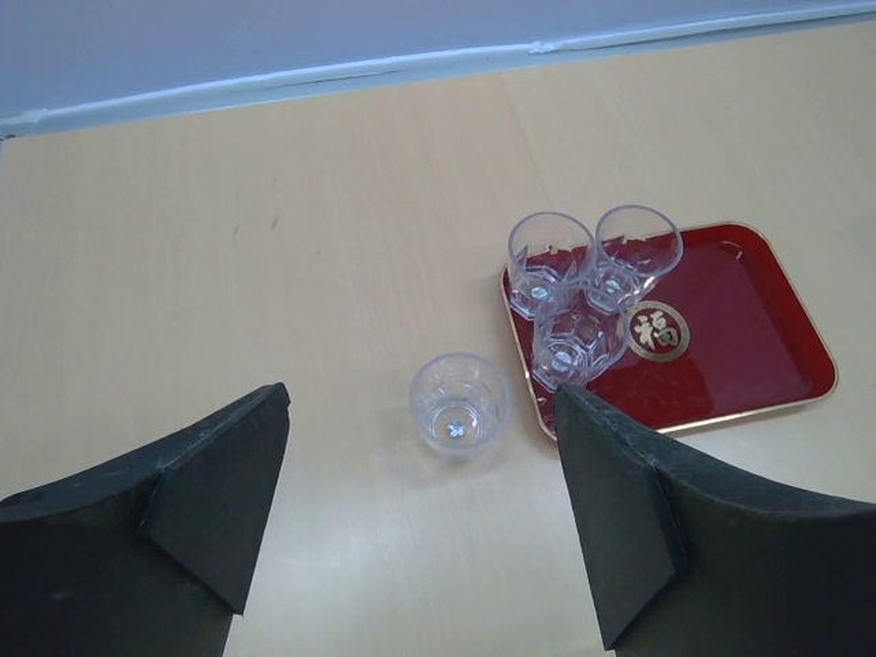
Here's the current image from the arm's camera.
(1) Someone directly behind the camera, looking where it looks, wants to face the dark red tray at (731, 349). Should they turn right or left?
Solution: right
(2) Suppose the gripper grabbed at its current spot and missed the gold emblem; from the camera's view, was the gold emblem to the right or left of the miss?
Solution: right
